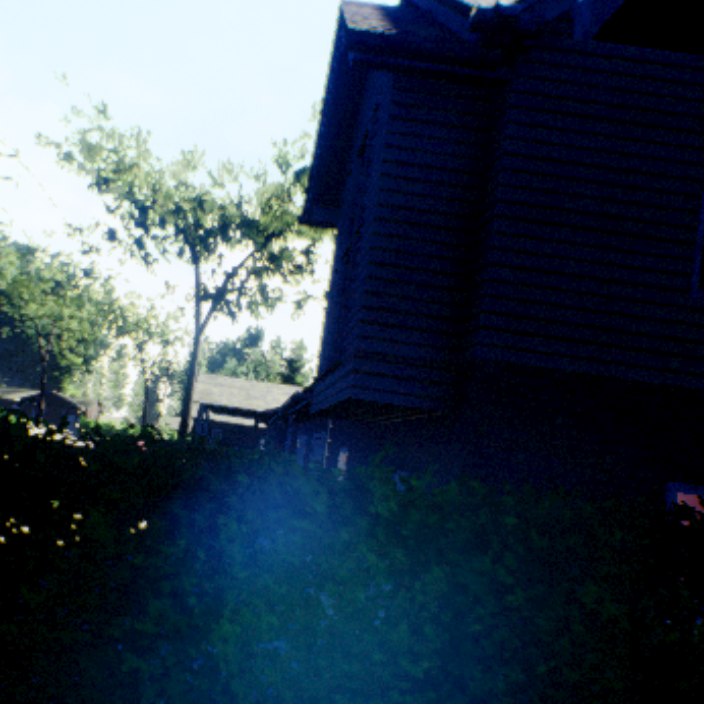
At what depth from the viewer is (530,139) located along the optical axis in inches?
294

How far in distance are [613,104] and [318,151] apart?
16.5 feet

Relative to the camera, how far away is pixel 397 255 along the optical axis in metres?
7.63

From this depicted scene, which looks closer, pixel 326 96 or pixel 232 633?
pixel 232 633

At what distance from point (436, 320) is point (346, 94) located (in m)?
5.09

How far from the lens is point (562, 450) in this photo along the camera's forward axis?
7059mm

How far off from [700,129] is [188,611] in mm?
7341

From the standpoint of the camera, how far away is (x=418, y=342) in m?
7.52

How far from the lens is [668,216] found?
7.61 metres

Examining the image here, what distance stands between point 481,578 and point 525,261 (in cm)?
461

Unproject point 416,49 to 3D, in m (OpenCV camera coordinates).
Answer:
(0.57, -3.01, 7.21)

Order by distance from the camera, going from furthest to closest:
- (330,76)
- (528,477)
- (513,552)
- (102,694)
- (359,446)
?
(359,446) > (330,76) > (528,477) > (513,552) > (102,694)

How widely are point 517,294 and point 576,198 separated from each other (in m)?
1.18

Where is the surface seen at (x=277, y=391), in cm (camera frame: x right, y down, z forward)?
(-495, 273, 4191)

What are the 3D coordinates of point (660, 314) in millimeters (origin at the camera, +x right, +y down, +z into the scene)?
(3069, -316, 7438)

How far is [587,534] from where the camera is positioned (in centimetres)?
380

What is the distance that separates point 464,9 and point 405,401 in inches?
173

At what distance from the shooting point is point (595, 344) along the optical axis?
7.27 m

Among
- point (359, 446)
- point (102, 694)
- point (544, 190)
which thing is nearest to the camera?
point (102, 694)

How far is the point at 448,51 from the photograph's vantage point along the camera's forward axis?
7.25 m

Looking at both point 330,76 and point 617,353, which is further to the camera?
point 330,76

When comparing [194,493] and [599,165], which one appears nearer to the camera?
[194,493]

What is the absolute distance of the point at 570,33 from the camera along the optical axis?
772cm
